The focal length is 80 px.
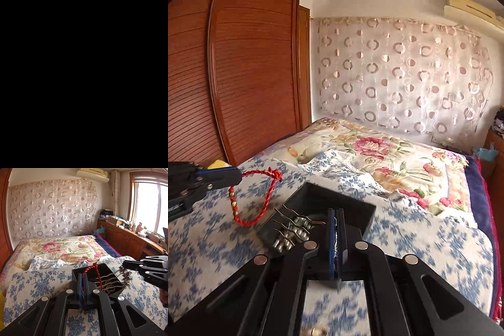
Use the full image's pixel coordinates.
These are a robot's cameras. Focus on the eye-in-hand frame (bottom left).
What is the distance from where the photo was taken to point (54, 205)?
1572mm

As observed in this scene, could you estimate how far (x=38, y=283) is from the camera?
0.246 metres

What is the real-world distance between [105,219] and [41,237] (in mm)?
1765

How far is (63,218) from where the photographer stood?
6.021 feet

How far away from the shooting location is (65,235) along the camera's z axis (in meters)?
2.082

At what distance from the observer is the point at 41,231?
174.7cm

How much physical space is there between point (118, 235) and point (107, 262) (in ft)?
4.656

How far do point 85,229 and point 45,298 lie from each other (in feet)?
7.272

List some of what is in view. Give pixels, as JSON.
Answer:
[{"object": "hairpin-like silver metal ornament", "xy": [125, 275]}]

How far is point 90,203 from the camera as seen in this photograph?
1.834 m

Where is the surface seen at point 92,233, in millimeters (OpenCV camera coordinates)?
(244, -505, 2148)

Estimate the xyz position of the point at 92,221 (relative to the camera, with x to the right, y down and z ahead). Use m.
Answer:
(0.238, -0.878, 2.139)

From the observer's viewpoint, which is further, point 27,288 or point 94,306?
point 27,288

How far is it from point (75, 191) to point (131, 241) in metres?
1.727

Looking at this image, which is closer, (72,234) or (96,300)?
(96,300)

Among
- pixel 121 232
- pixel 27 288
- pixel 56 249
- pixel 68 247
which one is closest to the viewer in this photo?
pixel 27 288

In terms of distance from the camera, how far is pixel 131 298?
216mm

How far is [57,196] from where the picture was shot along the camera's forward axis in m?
1.478
